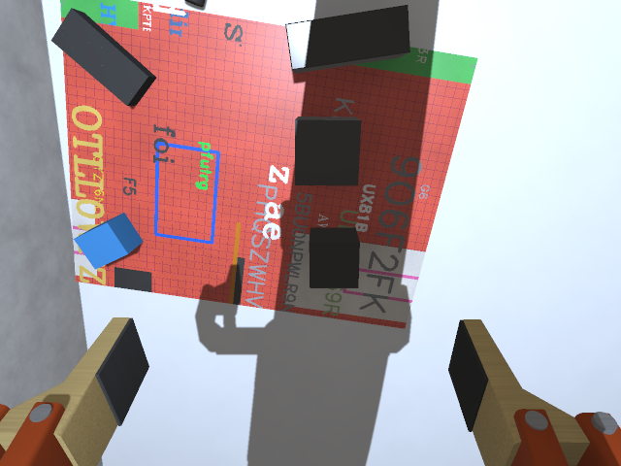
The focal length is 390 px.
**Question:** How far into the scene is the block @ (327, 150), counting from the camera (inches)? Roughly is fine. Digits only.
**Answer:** 13

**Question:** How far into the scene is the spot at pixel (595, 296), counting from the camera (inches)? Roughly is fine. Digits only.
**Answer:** 17

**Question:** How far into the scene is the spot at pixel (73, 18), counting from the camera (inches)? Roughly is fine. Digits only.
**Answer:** 13

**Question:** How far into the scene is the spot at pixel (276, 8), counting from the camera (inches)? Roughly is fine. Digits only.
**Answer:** 14

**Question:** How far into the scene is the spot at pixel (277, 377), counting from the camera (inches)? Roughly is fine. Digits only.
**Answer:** 19

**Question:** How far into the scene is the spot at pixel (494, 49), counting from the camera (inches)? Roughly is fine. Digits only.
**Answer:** 14

